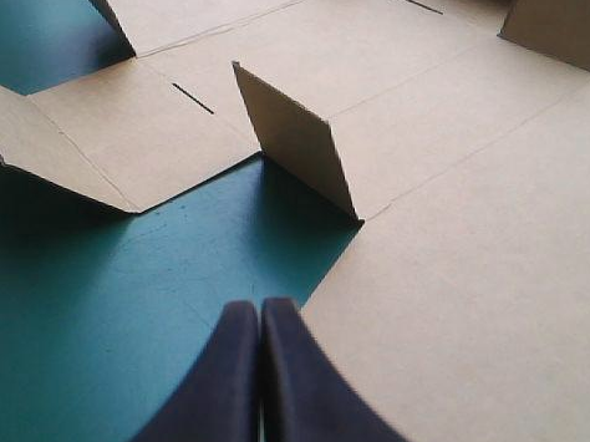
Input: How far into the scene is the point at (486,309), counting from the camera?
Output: 34.2 cm, roughly.
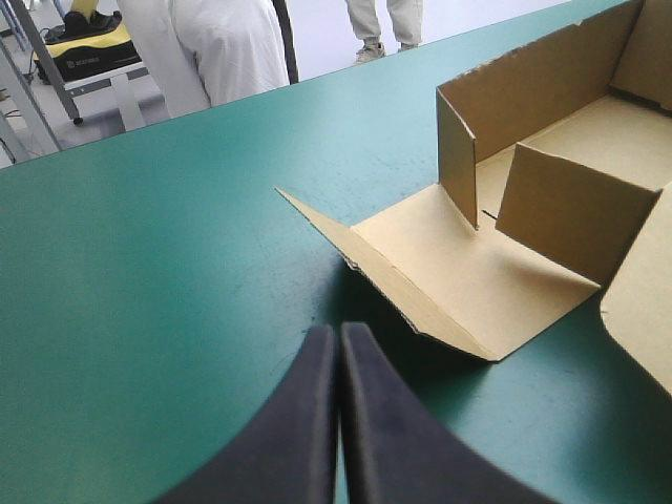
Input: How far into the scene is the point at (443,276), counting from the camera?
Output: 40.4 cm, roughly.
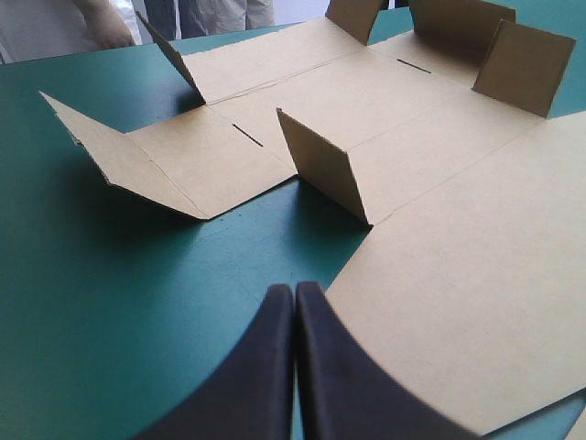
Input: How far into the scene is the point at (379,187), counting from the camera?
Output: 42.4 cm, roughly.
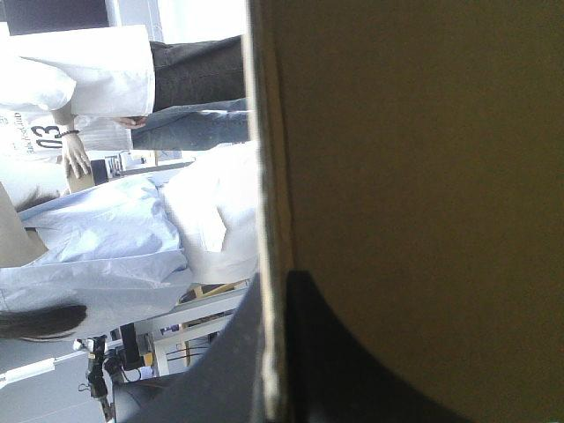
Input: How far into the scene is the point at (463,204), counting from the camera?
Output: 15.8 cm, roughly.
